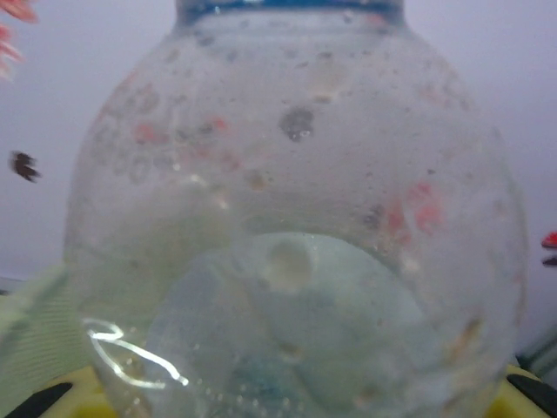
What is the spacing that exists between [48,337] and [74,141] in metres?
0.24

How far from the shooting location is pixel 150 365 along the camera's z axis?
0.239 ft

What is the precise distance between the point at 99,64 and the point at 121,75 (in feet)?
0.07

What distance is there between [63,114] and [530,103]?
448 millimetres

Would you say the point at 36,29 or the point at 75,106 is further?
the point at 75,106

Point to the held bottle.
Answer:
[296,219]

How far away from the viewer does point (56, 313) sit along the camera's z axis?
0.21 metres

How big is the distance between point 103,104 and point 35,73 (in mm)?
66

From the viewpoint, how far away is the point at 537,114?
298mm

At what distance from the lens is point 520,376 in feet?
0.21

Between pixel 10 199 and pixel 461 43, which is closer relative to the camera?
pixel 461 43

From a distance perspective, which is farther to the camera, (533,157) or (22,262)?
(22,262)

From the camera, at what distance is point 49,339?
0.671ft

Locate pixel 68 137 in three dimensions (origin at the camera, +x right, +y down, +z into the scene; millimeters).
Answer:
(-232, -79, 366)

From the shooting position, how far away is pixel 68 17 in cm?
29.0

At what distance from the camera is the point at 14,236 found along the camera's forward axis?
478 millimetres

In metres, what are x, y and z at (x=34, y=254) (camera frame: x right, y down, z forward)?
(-0.369, 0.067, 0.501)

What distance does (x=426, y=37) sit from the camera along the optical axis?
0.27m
